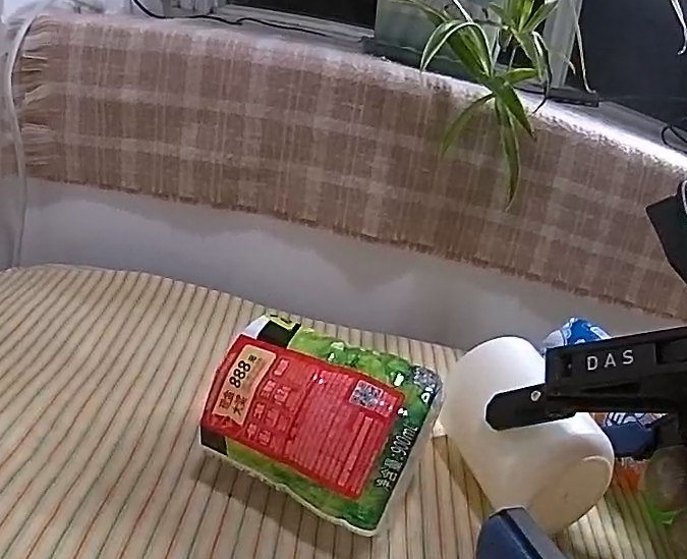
Of pixel (142, 335) and pixel (275, 280), the one farther from the camera is pixel (275, 280).
The Euclidean distance from pixel (558, 403) to pixel (17, 59) measures 447 millimeters.
Of pixel (17, 59) and pixel (558, 403), the one with the larger depth is pixel (17, 59).
In this image, the depth of pixel (376, 477) is roughly 254 millimeters.
Pixel (379, 169) and pixel (360, 202) sit about 29 millimeters from each other.
